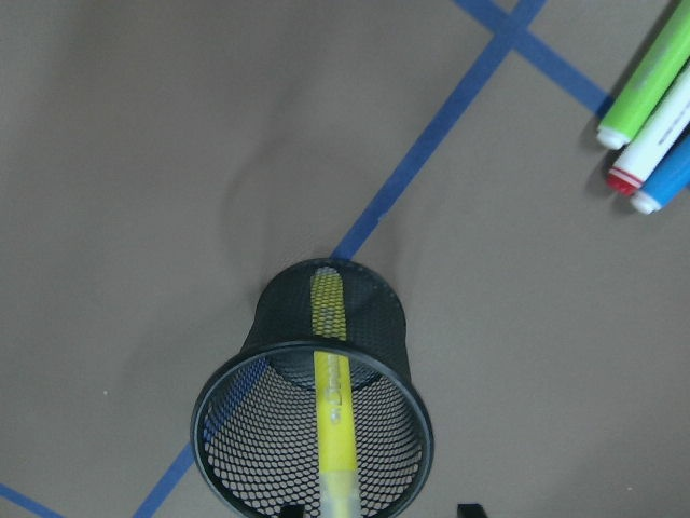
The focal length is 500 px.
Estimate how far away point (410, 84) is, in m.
0.232
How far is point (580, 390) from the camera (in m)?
0.281
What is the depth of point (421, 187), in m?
0.247
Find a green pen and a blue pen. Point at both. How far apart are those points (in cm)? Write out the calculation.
Green pen: pixel (666, 54), depth ≈ 21.4 cm
Blue pen: pixel (670, 178), depth ≈ 23.0 cm
Offset in the image plane ≈ 5.2 cm
Depth offset = 23.0 - 21.4 = 1.6 cm
Distance = √(offset in the image plane² + depth offset²) = √(5.2² + 1.6²) = 5.4 cm
